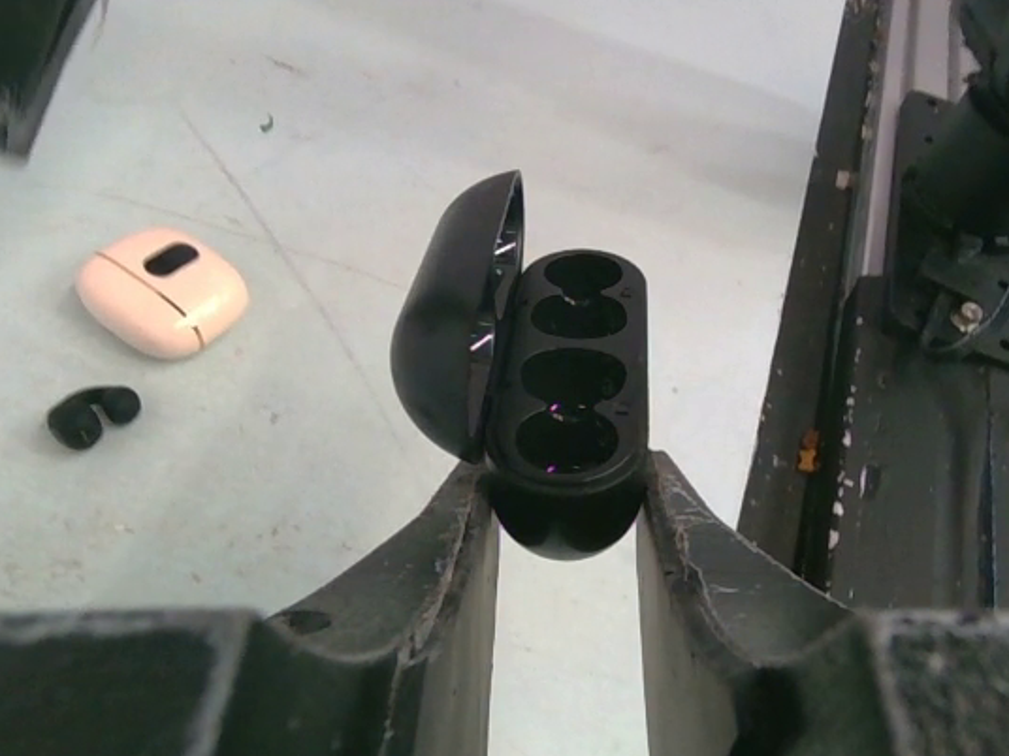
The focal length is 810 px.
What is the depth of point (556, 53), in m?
0.45
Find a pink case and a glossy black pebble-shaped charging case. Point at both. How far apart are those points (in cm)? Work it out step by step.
Pink case: pixel (159, 290), depth ≈ 27.8 cm
Glossy black pebble-shaped charging case: pixel (520, 346), depth ≈ 12.6 cm
Gap in the image plane ≈ 14.0 cm
Depth gap = 27.8 - 12.6 = 15.2 cm
Total distance = sqrt(gap in the image plane^2 + depth gap^2) = sqrt(14.0^2 + 15.2^2) = 20.7 cm
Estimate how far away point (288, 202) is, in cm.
34.6
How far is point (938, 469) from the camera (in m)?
0.32
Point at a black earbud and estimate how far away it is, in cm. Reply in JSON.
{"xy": [70, 418], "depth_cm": 26.0}
